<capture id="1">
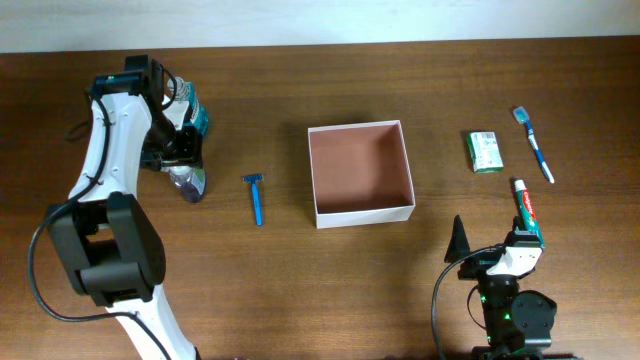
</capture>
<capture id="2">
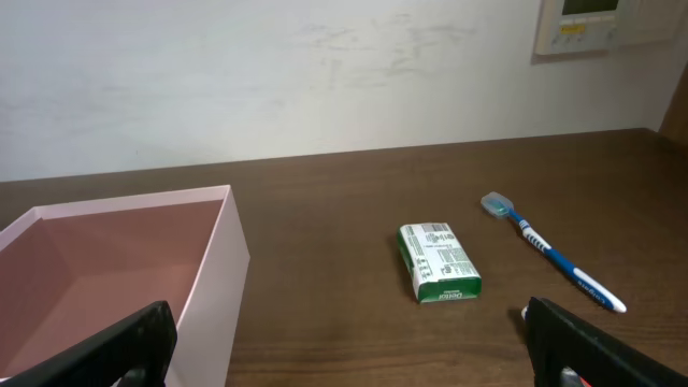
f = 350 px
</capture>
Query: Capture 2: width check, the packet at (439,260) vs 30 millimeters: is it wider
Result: yes
